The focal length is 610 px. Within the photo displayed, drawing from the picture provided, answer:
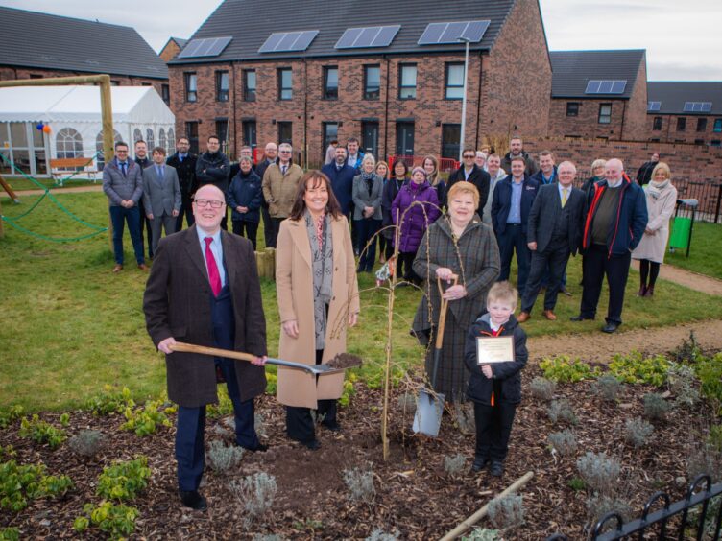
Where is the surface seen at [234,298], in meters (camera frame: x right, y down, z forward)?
(-0.87, 0.19, 4.17)

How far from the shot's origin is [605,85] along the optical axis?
42399 millimetres

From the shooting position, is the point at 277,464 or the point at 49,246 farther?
the point at 49,246

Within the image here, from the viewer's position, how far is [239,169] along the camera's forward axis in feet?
35.8

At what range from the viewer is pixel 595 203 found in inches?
318

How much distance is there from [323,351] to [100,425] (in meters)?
2.14

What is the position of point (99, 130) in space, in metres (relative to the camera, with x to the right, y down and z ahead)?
(-11.21, -5.99, 25.98)

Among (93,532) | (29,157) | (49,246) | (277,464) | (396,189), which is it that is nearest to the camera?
(93,532)

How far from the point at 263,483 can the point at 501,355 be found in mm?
1826

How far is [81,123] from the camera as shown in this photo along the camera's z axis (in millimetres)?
25385

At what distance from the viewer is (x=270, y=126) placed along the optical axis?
115 feet

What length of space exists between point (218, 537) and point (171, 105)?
3789 cm

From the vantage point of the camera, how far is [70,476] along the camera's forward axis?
450 cm

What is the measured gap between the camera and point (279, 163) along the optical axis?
10542mm

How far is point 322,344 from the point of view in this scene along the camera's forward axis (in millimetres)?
4839

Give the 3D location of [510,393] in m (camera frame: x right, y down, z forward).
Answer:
(1.05, 0.87, 4.27)

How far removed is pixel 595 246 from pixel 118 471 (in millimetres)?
6409

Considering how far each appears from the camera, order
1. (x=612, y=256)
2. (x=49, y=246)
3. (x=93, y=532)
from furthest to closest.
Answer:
(x=49, y=246) → (x=612, y=256) → (x=93, y=532)

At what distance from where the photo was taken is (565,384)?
6358 millimetres

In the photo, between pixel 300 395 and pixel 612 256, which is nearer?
pixel 300 395

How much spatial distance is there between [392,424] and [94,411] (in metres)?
2.69

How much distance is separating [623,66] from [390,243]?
39.3 m

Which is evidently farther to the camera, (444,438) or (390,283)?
(444,438)
